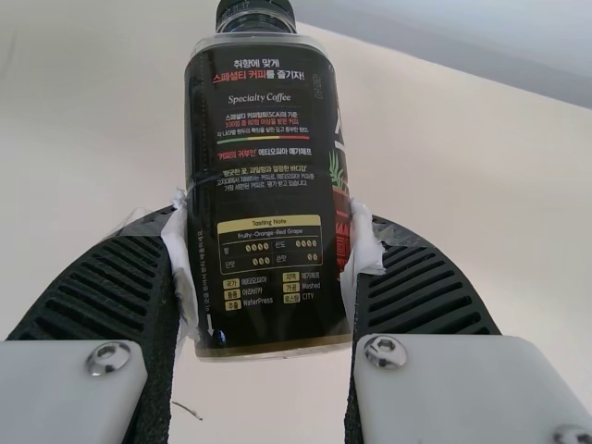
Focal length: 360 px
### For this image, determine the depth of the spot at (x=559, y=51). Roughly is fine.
Around 31 cm.

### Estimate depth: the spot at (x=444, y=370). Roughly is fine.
Around 6 cm.

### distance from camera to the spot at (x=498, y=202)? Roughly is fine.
Around 28 cm.

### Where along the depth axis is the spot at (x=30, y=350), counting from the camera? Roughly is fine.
Around 6 cm.

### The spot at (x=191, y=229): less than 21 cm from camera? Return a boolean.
True

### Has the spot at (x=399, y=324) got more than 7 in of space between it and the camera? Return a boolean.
False

